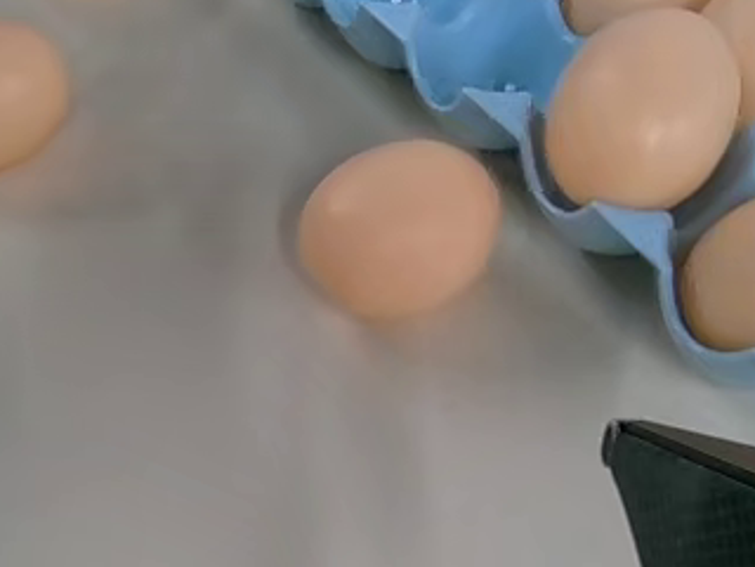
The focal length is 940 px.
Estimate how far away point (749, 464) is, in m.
0.081
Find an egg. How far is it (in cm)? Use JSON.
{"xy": [642, 114], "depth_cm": 21.7}
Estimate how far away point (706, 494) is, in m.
0.083
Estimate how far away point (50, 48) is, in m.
0.262
